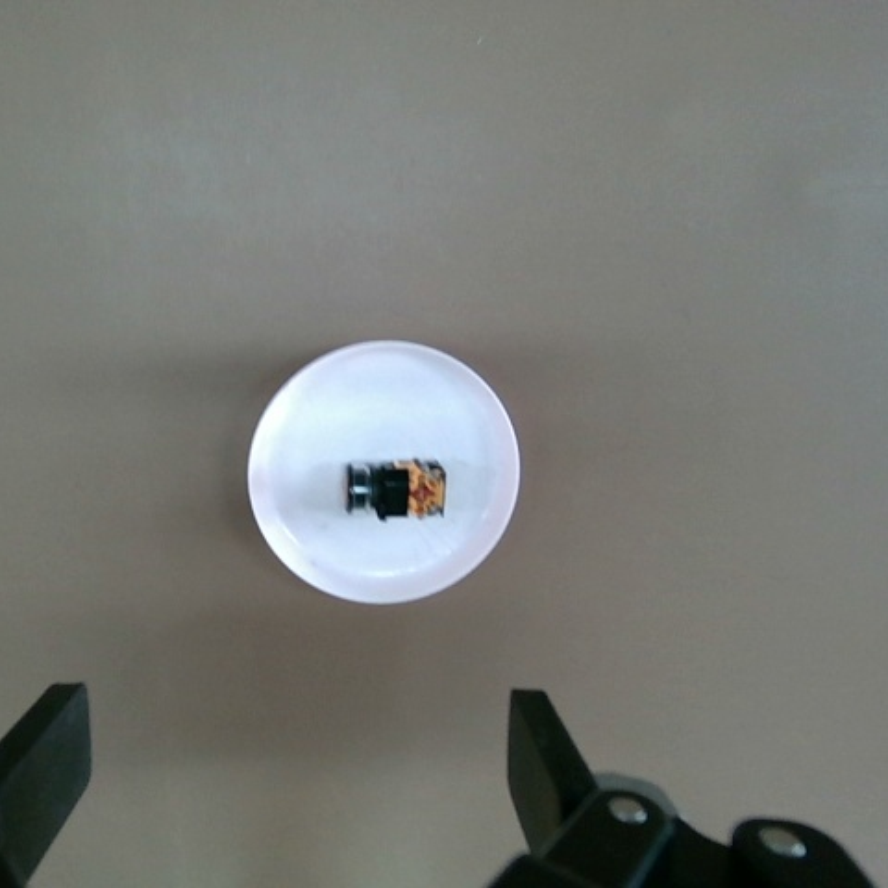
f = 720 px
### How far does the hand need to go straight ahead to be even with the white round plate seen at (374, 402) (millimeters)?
~333 millimetres

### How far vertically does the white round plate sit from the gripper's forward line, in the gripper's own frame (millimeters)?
52 millimetres up

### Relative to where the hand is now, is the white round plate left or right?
right

